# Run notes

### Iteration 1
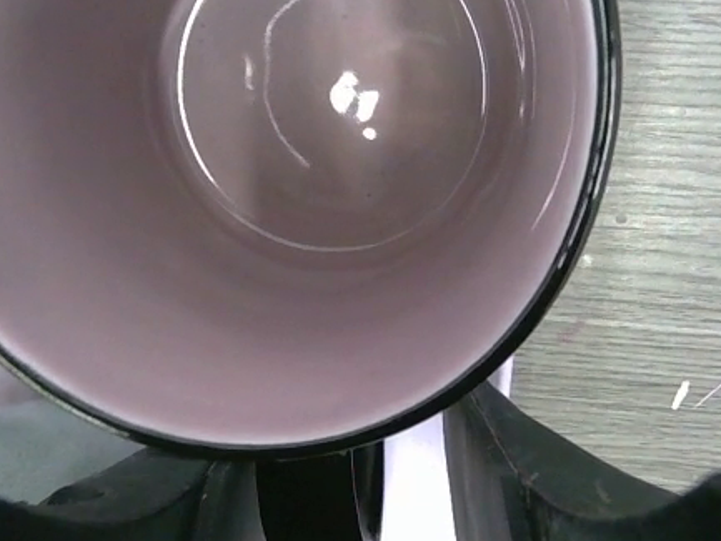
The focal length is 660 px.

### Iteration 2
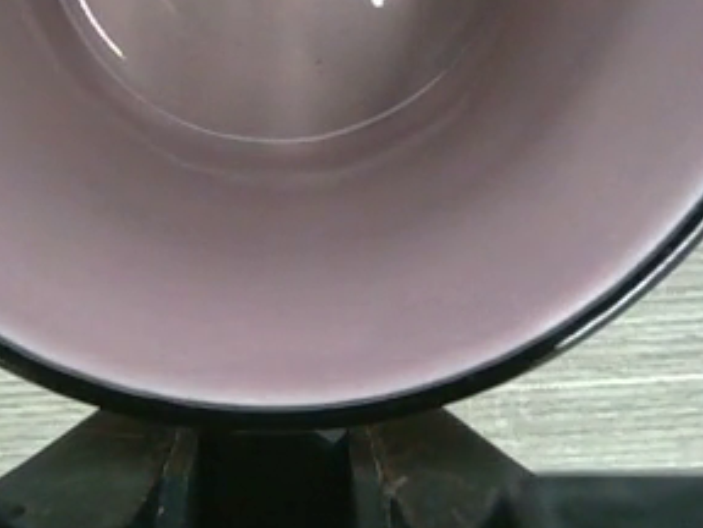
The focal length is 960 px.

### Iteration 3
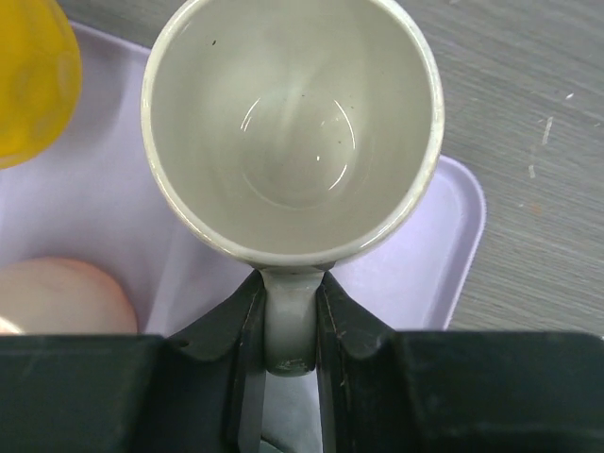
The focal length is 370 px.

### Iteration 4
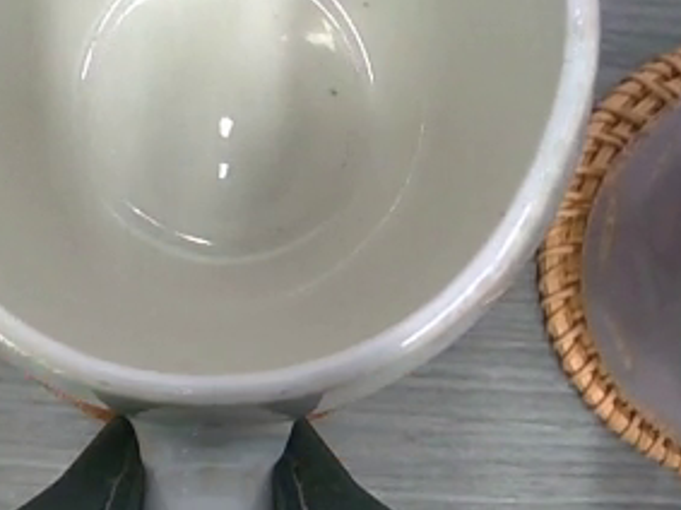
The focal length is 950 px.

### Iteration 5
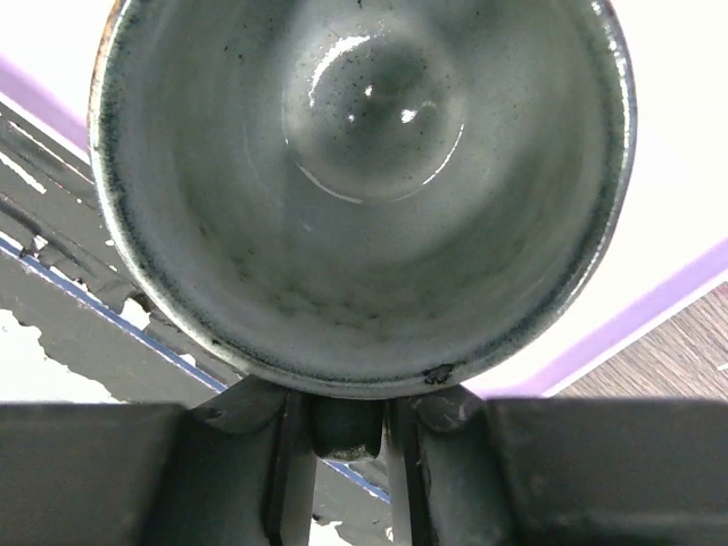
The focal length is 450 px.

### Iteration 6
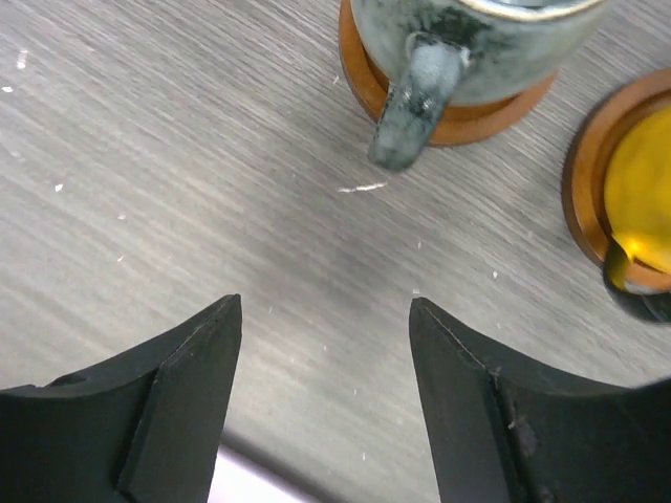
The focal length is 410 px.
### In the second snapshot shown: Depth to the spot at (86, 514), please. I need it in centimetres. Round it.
About 7 cm.

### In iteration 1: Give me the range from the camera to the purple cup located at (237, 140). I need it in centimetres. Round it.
About 14 cm.

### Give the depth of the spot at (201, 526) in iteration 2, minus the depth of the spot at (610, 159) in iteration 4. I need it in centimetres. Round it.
-11 cm.

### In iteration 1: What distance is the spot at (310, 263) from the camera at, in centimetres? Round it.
About 13 cm.

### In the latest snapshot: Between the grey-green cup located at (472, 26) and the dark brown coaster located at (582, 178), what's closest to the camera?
The grey-green cup.

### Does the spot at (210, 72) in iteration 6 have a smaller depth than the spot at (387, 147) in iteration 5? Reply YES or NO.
NO.

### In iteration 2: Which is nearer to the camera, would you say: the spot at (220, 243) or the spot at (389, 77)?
The spot at (220, 243).

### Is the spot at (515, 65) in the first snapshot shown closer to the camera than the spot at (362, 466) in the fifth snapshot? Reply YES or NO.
YES.

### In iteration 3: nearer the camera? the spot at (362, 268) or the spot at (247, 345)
The spot at (247, 345).

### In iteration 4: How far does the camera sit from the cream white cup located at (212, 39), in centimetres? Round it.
About 16 cm.

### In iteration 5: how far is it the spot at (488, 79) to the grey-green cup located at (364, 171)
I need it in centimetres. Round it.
About 4 cm.

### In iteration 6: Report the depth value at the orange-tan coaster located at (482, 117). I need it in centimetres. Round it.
About 20 cm.

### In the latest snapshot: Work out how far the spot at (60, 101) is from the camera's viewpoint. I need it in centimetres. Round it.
About 21 cm.

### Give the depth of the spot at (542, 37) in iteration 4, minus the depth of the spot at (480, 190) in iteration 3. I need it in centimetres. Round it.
-10 cm.

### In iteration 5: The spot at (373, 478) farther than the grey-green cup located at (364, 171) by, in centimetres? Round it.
About 11 cm.

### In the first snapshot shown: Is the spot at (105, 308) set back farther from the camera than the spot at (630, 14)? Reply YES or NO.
NO.

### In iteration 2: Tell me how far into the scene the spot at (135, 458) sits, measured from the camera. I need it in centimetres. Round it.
About 9 cm.

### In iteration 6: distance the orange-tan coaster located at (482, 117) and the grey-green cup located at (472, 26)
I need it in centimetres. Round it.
About 9 cm.

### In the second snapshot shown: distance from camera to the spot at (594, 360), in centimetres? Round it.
About 21 cm.

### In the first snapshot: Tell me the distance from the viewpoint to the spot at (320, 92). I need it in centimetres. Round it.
About 15 cm.

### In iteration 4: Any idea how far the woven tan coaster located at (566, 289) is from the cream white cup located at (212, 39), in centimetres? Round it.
About 10 cm.

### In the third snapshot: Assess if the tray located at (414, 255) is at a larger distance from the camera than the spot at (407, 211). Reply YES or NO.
YES.

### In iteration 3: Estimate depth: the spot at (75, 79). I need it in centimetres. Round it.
About 16 cm.

